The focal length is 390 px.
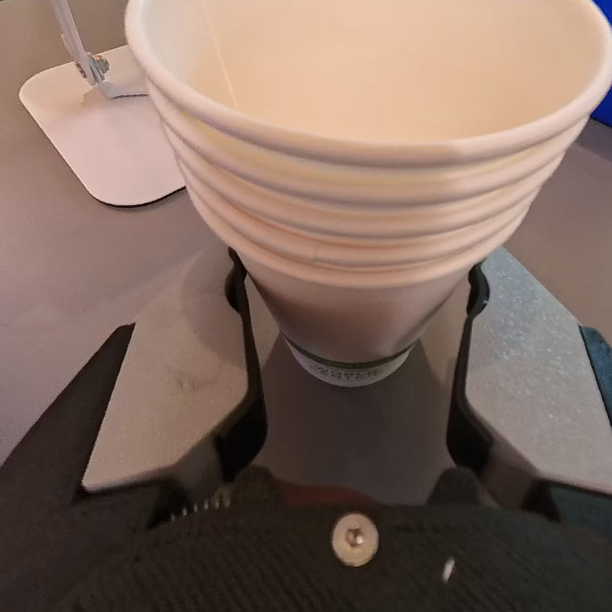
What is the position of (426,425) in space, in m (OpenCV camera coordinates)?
(0.052, 0.050, 0.168)

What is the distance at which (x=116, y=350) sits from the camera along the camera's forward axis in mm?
89

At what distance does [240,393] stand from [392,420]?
0.360ft

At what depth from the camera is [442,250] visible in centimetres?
6.8

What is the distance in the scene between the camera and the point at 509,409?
2.69 inches

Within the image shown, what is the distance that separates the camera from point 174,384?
0.080 meters

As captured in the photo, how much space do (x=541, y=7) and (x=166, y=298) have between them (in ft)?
0.364

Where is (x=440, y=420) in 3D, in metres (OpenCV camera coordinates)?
(0.058, 0.048, 0.168)

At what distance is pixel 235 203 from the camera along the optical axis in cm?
6.8

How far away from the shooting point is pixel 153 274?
0.698 feet

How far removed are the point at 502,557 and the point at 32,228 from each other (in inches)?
10.29

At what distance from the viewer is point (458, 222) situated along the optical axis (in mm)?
61

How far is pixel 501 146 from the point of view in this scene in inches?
1.91

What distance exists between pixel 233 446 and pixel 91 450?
0.072ft

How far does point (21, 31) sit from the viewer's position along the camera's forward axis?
0.336m

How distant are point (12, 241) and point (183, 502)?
21.8cm

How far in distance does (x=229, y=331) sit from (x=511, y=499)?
6.4 centimetres

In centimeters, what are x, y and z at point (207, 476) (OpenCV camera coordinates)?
(-1.6, 2.8, 7.2)
